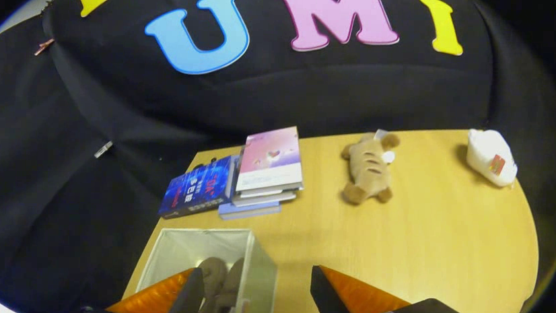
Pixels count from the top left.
What's the distance to the tan plush toy at pixel column 368, row 165 from the camera position? Give it in millimeters. -> 514 mm
What depth would a depth sensor at the camera report for the wooden table at pixel column 427, row 250? Give it in millimeters. -> 342 mm
Which is at a greater distance from the camera, the spot at pixel column 222, row 116 or the dark blue book at pixel column 198, row 186? -> the spot at pixel column 222, row 116
Distance of the spot at pixel column 328, row 56 from the lens? Give it in millimeters. -> 621 mm
please estimate depth for the spot at pixel column 305, row 99
Give it in millimeters. -> 742 mm
